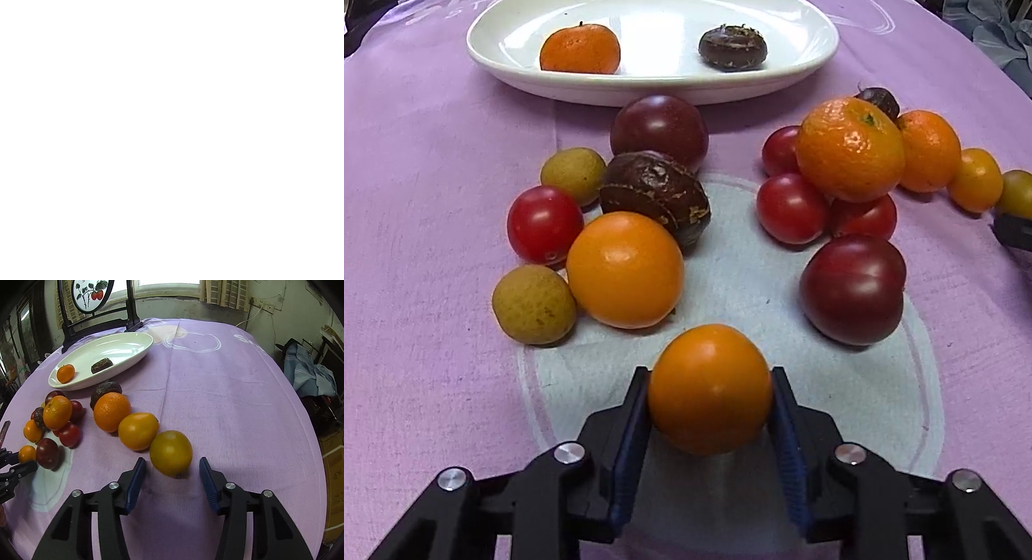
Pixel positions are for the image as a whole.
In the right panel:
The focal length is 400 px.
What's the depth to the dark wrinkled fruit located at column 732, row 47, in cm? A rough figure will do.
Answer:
20 centimeters.
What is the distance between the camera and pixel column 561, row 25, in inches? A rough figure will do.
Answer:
10 inches.
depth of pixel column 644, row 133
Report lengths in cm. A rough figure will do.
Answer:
15 centimeters.
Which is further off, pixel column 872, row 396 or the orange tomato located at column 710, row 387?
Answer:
Pixel column 872, row 396.
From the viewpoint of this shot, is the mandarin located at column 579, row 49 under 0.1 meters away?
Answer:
Nope.
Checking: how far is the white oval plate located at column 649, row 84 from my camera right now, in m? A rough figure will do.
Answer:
0.16 meters.
